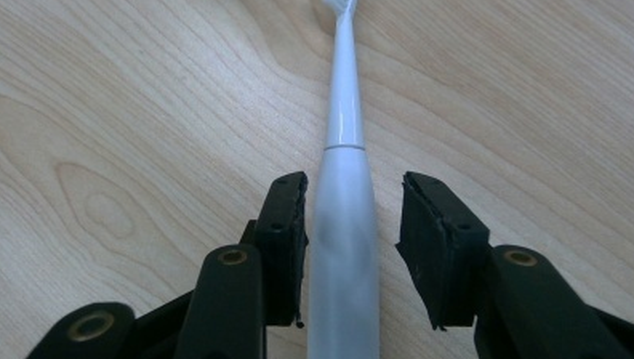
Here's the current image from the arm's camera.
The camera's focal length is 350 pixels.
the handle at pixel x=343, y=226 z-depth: 9.4 cm
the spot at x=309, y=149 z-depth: 14.5 cm
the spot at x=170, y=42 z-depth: 15.5 cm
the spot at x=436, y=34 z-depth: 15.2 cm
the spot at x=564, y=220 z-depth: 13.7 cm
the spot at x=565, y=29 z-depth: 15.0 cm
